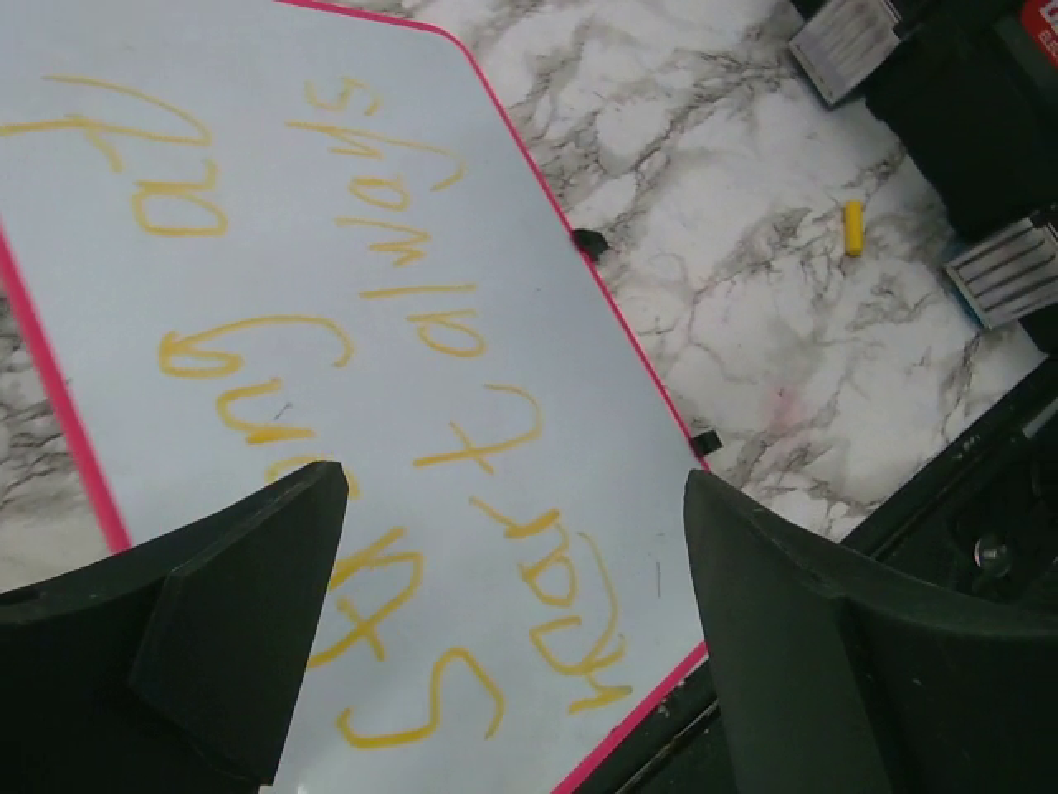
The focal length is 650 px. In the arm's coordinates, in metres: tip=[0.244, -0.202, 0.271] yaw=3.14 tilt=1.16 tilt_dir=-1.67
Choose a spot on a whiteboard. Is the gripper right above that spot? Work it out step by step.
Whiteboard: pixel (288, 252)
Going straight down, the gripper lands at: (453, 531)
Gap right in the picture ≈ -0.077 m
Gap up in the picture ≈ 0.120 m
Picture right, in the arm's axes = (cos(yaw), sin(yaw)) = (cos(3.14), sin(3.14)) = (-1.000, 0.002)
Picture up, in the arm's axes = (-sin(yaw), cos(yaw)) = (-0.002, -1.000)
Move = gap right × picture right + gap up × picture up = -0.077 × (-1.000, 0.002) + 0.120 × (-0.002, -1.000) = (0.077, -0.120) m
New position = tip + move = (0.244, -0.202) + (0.077, -0.120) = (0.321, -0.322) m
Distance to move = √(0.077² + (-0.120)²) = 0.143 m
Lined up (within 0.02 m)? 0.143 ≥ 0.02, so no
